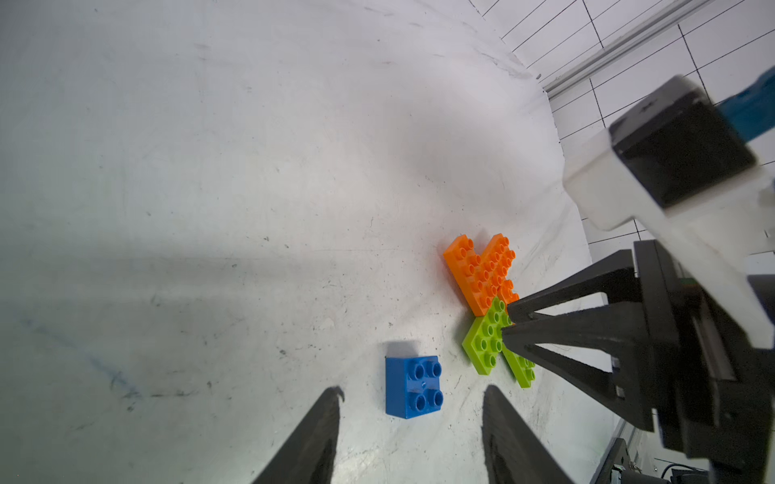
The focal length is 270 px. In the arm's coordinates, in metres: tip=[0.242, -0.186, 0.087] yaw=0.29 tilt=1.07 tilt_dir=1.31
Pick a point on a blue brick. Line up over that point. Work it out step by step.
Blue brick: at (413, 394)
Going straight down, the gripper lands at: (303, 383)
Gap right in the picture ≈ 0.062 m
Gap up in the picture ≈ -0.008 m
Picture right, in the arm's axes = (cos(yaw), sin(yaw)) = (cos(0.29), sin(0.29)) = (0.958, 0.286)
Picture up, in the arm's axes = (-sin(yaw), cos(yaw)) = (-0.286, 0.958)
Move = gap right × picture right + gap up × picture up = 0.062 × (0.958, 0.286) + (-0.008) × (-0.286, 0.958) = (0.062, 0.010) m
New position = tip + move = (0.242, -0.186) + (0.062, 0.010) = (0.304, -0.176) m
Distance to move = √(0.062² + 0.010²) = 0.063 m
Lined up already (within 0.02 m)? 0.063 ≥ 0.02, so no
